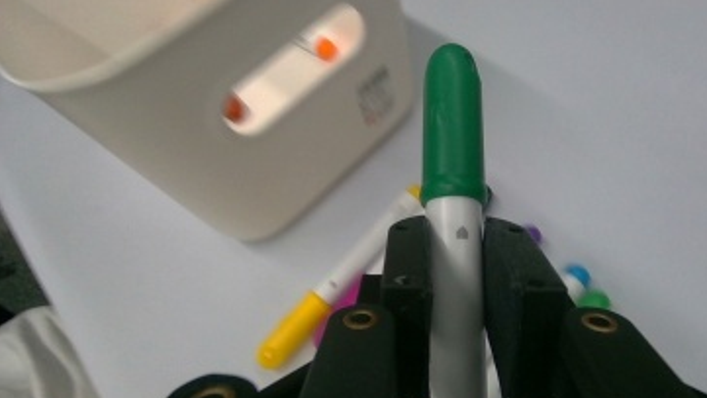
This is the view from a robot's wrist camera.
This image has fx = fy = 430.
What depth would a depth sensor at the camera report for the green-capped marker in cm? Digits only.
10.8

How wide is the green-capped marker, so I know how far to open the claw in cm? Digits only.
1.7

